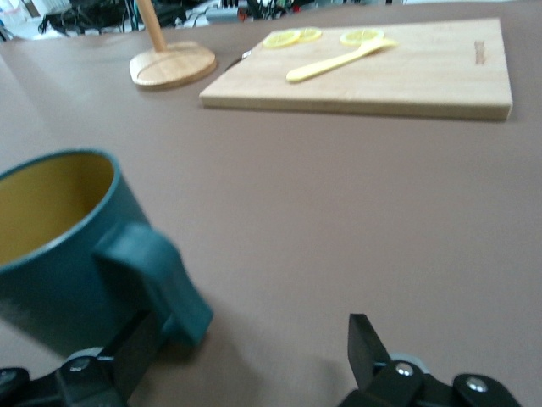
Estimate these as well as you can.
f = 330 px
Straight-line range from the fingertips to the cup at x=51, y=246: 3.8 in.
